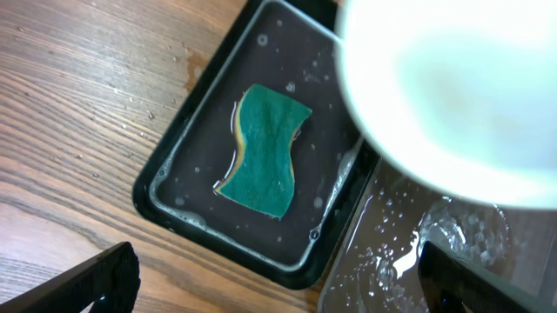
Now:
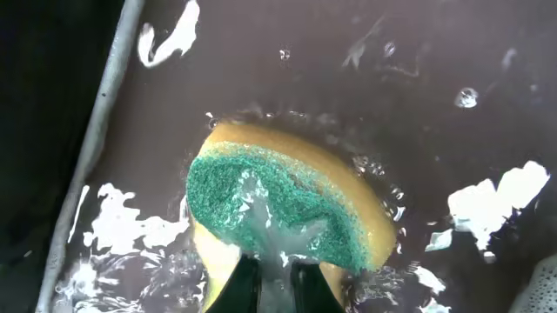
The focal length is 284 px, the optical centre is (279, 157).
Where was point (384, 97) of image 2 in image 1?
[306, 87]
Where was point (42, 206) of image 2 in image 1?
[195, 104]
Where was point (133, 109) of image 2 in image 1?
[229, 80]
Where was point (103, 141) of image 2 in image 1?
[216, 89]
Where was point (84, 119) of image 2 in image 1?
[213, 80]
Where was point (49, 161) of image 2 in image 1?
[204, 88]
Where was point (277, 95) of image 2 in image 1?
[275, 82]
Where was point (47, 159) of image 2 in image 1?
[204, 87]
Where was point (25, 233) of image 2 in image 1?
[189, 111]
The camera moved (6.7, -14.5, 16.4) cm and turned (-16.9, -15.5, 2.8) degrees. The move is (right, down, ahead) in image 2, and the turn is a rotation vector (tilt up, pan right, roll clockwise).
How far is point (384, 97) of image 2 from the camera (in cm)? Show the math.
Match in image 1: (306, 87)
Lens distortion: small
Without the rotation = (306, 87) rotated by (16.9, 15.5, -2.8) degrees = (391, -25)
Parallax in y = -25 − 97 = -122 px
Pixels from centre = -25 − 157 = -182 px
Depth = (focal length × move down − pixels from centre × move ahead) / parallax = (284 × (-14.5) − (-182) × 16.4) / (-122) = (-4118 − (-2984.8)) / (-122) = -1133.2 / (-122) = 9.3 cm
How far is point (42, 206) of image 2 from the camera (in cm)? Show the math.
Match in image 1: (195, 104)
Lens distortion: small
Without the rotation = (195, 104) rotated by (16.9, 15.5, -2.8) degrees = (266, 16)
Parallax in x = 266 − 42 = 224 px
Pixels from centre = 266 − 279 = -13 px
Depth = (focal length × move right − pixels from centre × move ahead) / parallax = (284 × 6.7 − (-13) × 16.4) / 224 = (1902.8 − (-213.2)) / 224 = 2116 / 224 = 9.4 cm
